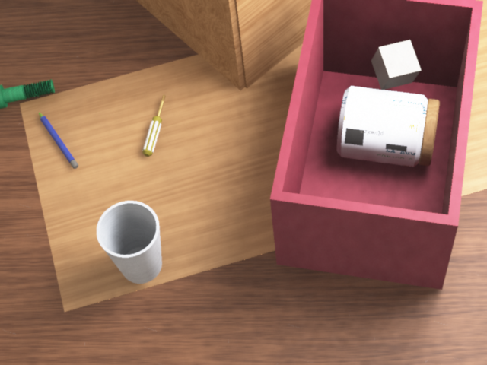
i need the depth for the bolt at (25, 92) approx. 4.5 ft
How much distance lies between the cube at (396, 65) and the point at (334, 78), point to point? approx. 0.5 ft
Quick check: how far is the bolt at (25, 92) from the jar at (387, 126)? approx. 1.6 ft
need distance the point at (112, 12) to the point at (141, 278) approx. 1.4 ft
